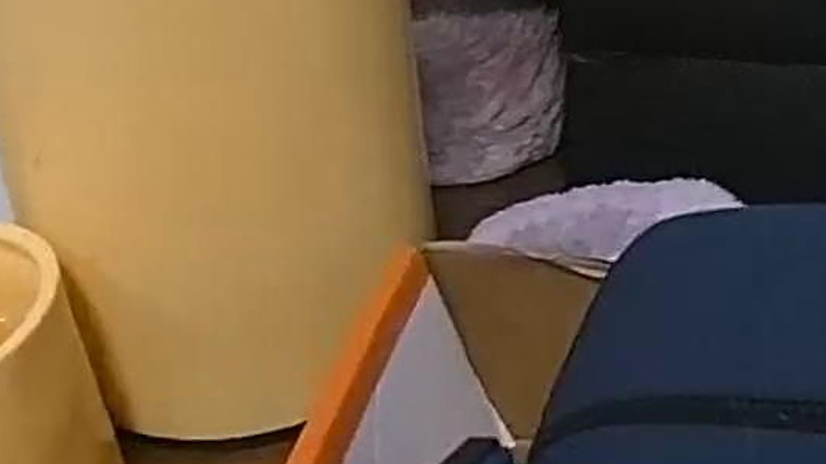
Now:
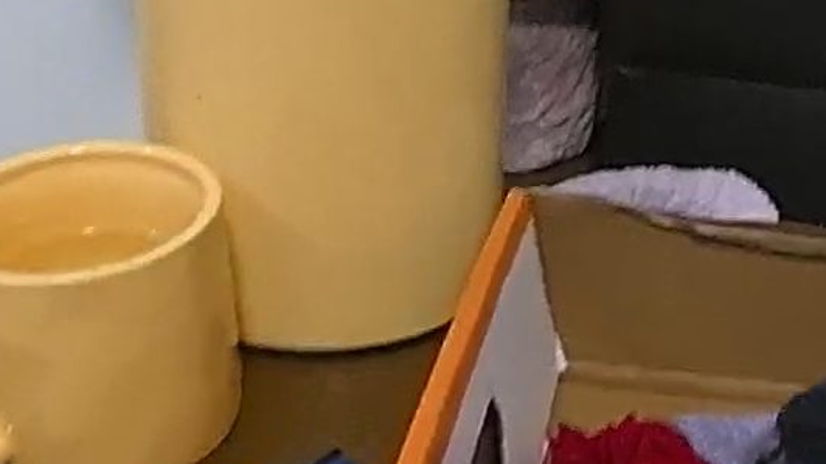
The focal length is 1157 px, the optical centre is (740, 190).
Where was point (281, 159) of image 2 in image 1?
[137, 225]
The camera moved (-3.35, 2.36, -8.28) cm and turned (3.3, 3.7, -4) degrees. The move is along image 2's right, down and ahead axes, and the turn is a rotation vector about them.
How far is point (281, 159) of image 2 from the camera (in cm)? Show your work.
Same point in image 1: (137, 225)
Lens distortion: too large to triangulate
Depth ≈ 35.4 cm
